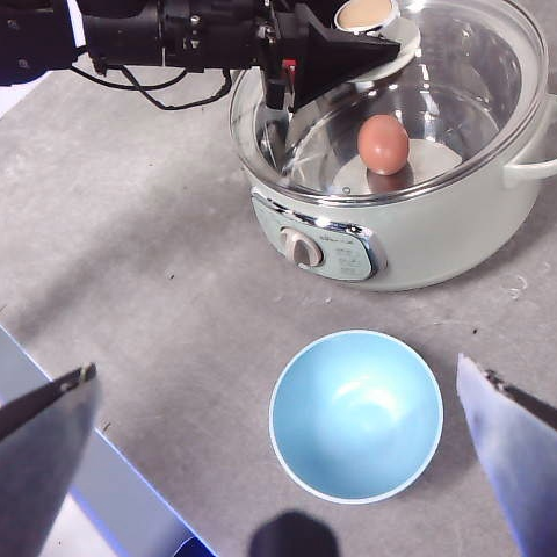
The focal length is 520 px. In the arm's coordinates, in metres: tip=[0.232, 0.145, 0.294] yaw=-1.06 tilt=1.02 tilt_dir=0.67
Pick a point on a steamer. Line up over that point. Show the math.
Steamer: at (417, 250)
Spot straight below the gripper: (383, 553)
Error right in the picture: about 0.052 m
Error up in the picture: about 0.182 m
Picture right, in the arm's axes = (cos(yaw), sin(yaw)) = (cos(-1.06), sin(-1.06)) = (0.489, -0.872)
Picture up, in the arm's axes = (-sin(yaw), cos(yaw)) = (0.872, 0.489)
Move = error right * picture right + error up * picture up = 0.052 * (0.489, -0.872) + 0.182 * (0.872, 0.489) = (0.184, 0.044) m
New position = tip + move = (0.232, 0.145) + (0.184, 0.044) = (0.416, 0.189) m
Length of the move = sqrt(0.184^2 + 0.044^2) = 0.189 m
Lined up before moving (within 0.02 m)? 0.189 >= 0.02, so no
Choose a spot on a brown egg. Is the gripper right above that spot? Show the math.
Brown egg: at (384, 144)
Spot straight below the gripper: (383, 553)
Error right in the picture: about 0.041 m
Error up in the picture: about 0.286 m
Picture right, in the arm's axes = (cos(yaw), sin(yaw)) = (cos(-1.06), sin(-1.06)) = (0.489, -0.872)
Picture up, in the arm's axes = (-sin(yaw), cos(yaw)) = (0.872, 0.489)
Move = error right * picture right + error up * picture up = 0.041 * (0.489, -0.872) + 0.286 * (0.872, 0.489) = (0.269, 0.104) m
New position = tip + move = (0.232, 0.145) + (0.269, 0.104) = (0.501, 0.249) m
Length of the move = sqrt(0.269^2 + 0.104^2) = 0.288 m
Lined up (within 0.02 m)? 0.288 >= 0.02, so no
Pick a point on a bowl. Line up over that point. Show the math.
Bowl: at (357, 414)
Spot straight below the gripper: (383, 553)
Error right in the picture: about -0.008 m
Error up in the picture: about 0.092 m
Picture right, in the arm's axes = (cos(yaw), sin(yaw)) = (cos(-1.06), sin(-1.06)) = (0.489, -0.872)
Picture up, in the arm's axes = (-sin(yaw), cos(yaw)) = (0.872, 0.489)
Move = error right * picture right + error up * picture up = -0.008 * (0.489, -0.872) + 0.092 * (0.872, 0.489) = (0.076, 0.052) m
New position = tip + move = (0.232, 0.145) + (0.076, 0.052) = (0.308, 0.197) m
Length of the move = sqrt(0.076^2 + 0.052^2) = 0.092 m
Lined up before moving (within 0.02 m)? 0.092 >= 0.02, so no
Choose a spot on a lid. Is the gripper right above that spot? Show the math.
Lid: at (461, 82)
Spot straight below the gripper: (383, 553)
Error right in the picture: about 0.112 m
Error up in the picture: about 0.343 m
Picture right, in the arm's axes = (cos(yaw), sin(yaw)) = (cos(-1.06), sin(-1.06)) = (0.489, -0.872)
Picture up, in the arm's axes = (-sin(yaw), cos(yaw)) = (0.872, 0.489)
Move = error right * picture right + error up * picture up = 0.112 * (0.489, -0.872) + 0.343 * (0.872, 0.489) = (0.354, 0.070) m
New position = tip + move = (0.232, 0.145) + (0.354, 0.070) = (0.586, 0.215) m
Length of the move = sqrt(0.354^2 + 0.070^2) = 0.361 m
Lined up (within 0.02 m)? 0.361 >= 0.02, so no
